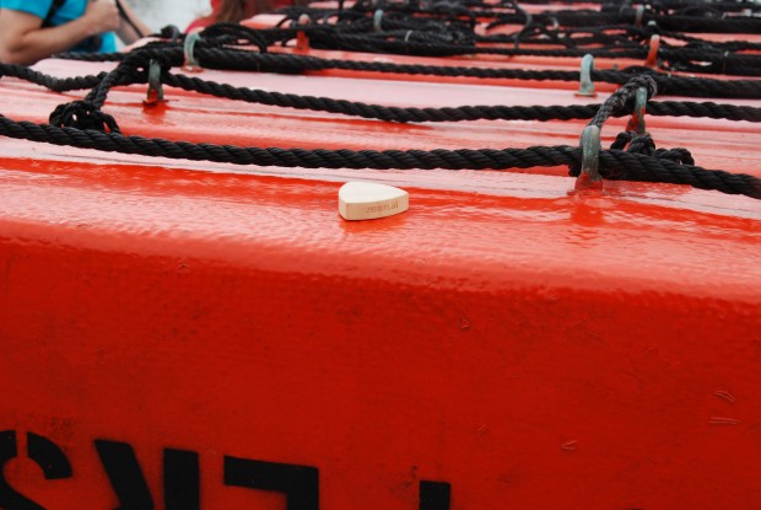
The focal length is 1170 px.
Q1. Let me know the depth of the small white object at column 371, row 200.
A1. 1041 millimetres

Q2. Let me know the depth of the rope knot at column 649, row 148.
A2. 1155 millimetres

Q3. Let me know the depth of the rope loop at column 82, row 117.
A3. 1278 millimetres

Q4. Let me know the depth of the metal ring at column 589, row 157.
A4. 1100 millimetres

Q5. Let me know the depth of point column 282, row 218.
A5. 1045 millimetres

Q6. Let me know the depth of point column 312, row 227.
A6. 1027 millimetres

